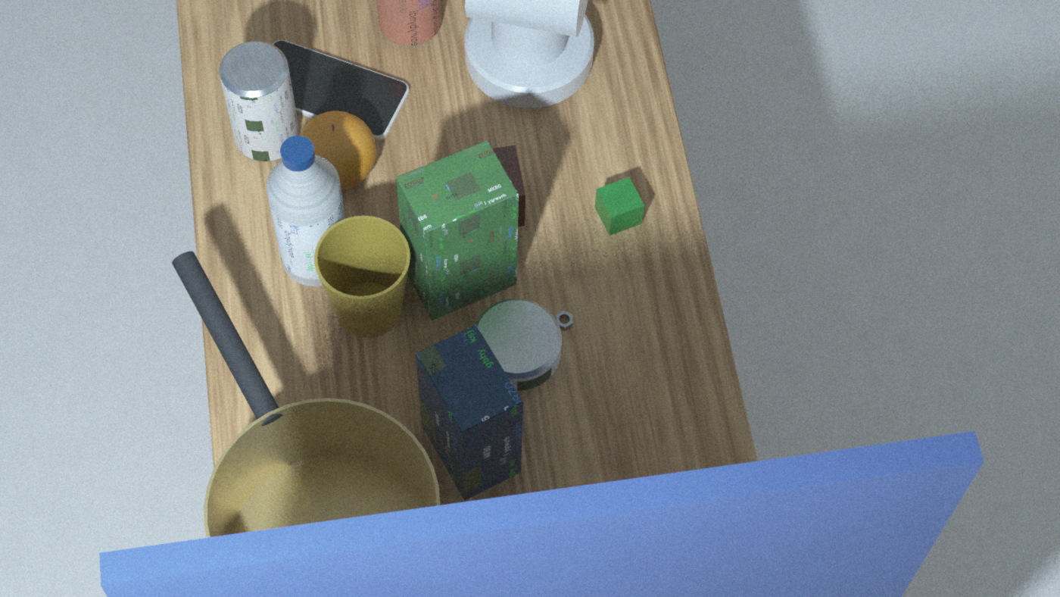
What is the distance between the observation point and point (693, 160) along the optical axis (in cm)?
255.2

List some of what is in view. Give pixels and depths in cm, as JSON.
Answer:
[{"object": "phone", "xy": [343, 89], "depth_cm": 186.3}, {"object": "bottle", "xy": [303, 206], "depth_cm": 163.9}]

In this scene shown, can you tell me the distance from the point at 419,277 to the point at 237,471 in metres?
0.258

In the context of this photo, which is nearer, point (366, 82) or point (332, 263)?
point (332, 263)

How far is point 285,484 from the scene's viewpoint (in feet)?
5.446

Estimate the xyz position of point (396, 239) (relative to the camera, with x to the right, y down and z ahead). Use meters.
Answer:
(-0.124, -0.055, 1.683)

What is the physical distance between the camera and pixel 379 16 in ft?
6.175

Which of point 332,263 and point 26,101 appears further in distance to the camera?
point 26,101

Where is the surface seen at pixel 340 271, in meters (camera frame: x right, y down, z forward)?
(-0.181, -0.026, 1.725)

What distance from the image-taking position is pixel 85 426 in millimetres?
2342

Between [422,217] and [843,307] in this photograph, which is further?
[843,307]

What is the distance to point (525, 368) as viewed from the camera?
1686 mm

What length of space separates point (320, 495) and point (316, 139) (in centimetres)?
35.2

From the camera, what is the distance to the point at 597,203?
1794 mm

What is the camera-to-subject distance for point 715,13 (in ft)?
8.773

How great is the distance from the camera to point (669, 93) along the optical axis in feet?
6.159

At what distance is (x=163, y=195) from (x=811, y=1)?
0.989m

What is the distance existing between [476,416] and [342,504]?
0.196 meters
